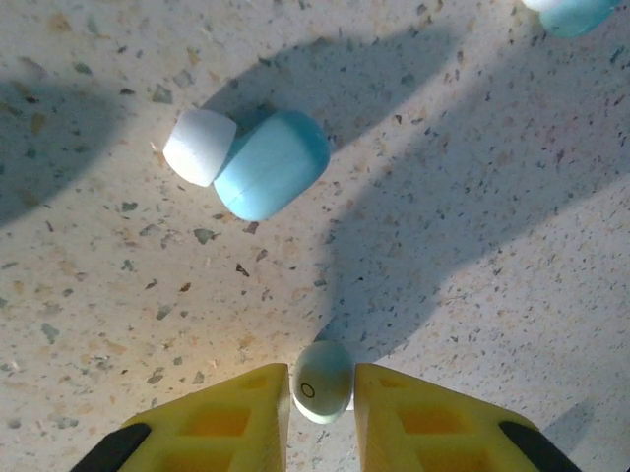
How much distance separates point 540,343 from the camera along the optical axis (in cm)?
16.7

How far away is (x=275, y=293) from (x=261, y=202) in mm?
32

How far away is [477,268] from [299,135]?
85mm

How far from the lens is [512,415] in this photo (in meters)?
0.07

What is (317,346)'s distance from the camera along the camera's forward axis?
0.10 meters

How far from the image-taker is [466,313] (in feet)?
0.43

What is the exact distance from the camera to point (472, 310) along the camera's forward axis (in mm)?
131

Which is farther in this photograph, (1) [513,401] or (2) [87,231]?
(1) [513,401]

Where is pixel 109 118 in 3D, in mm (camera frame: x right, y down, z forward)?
(-33, -19, 61)

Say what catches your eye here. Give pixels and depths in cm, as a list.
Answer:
- table [443,245]: 11.1 cm

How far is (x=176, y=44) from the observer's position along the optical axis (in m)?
0.06

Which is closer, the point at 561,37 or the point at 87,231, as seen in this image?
the point at 87,231

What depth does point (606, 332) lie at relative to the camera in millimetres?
200

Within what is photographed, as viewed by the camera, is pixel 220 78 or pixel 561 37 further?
pixel 561 37

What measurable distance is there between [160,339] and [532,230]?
0.12m

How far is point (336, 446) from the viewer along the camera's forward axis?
0.413 feet

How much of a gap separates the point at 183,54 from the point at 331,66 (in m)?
0.03

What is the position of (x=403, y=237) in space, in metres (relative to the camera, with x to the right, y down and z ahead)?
(0.023, -0.001, 0.102)
